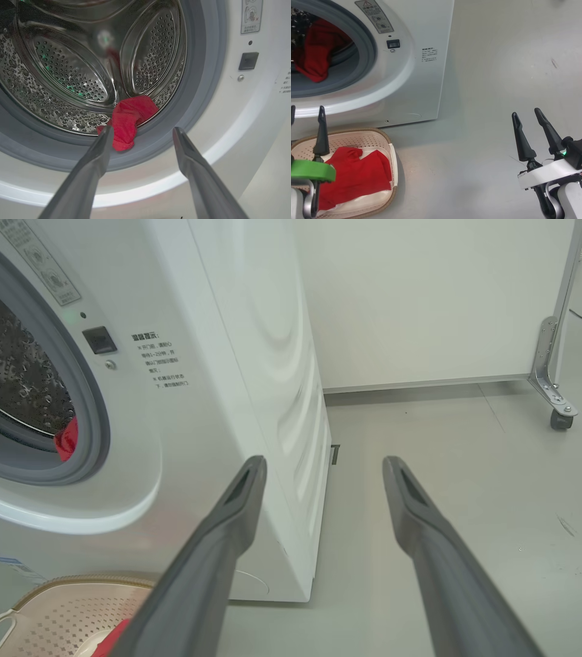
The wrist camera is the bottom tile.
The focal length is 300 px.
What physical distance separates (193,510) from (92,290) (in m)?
0.223

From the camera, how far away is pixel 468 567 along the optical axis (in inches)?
2.41

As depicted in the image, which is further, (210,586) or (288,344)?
(288,344)

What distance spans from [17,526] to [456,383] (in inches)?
38.35

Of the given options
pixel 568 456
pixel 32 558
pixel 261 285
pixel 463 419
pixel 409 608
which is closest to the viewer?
pixel 261 285

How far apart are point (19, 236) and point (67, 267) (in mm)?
38

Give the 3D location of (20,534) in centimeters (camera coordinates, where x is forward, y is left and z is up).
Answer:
(45.1, 41.2, -14.7)

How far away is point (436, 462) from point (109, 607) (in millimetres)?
698

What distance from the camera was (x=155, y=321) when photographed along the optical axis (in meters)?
0.217

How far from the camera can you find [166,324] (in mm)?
217

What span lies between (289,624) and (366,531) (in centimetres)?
21.9

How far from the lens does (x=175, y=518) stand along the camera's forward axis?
354mm

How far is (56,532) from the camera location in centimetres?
42.3

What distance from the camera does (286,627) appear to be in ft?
1.498

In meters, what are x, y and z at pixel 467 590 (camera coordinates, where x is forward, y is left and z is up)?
(0.056, -0.036, -0.031)

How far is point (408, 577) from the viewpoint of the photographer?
1.549 ft

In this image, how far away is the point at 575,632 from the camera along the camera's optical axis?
35.0 cm

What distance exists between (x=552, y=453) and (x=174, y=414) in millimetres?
762

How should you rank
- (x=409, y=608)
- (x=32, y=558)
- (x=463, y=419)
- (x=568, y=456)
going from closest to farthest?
(x=409, y=608)
(x=32, y=558)
(x=568, y=456)
(x=463, y=419)

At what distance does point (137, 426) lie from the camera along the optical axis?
0.300 m

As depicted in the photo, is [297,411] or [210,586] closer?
[210,586]

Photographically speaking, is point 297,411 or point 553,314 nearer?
point 297,411

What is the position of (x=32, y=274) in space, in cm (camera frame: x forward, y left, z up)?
(23.2, 19.3, 12.1)
